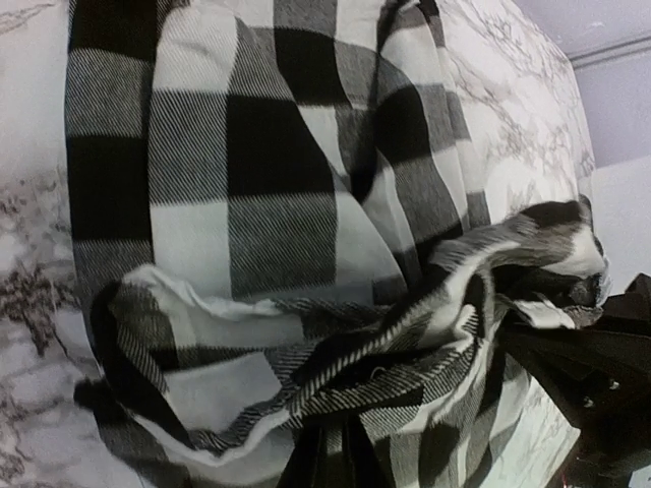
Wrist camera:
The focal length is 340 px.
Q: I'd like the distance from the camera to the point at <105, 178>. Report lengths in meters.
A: 0.093 metres.
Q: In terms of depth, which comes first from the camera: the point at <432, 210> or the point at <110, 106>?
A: The point at <110, 106>.
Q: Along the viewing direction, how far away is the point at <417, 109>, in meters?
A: 0.163 metres.
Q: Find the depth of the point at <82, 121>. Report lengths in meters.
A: 0.088 metres.
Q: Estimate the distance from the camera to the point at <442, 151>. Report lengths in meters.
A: 0.180 metres.
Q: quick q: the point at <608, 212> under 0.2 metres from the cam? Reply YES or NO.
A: NO.
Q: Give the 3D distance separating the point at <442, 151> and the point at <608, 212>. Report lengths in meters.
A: 0.369 metres.
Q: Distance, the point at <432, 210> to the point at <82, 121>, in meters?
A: 0.155 metres.
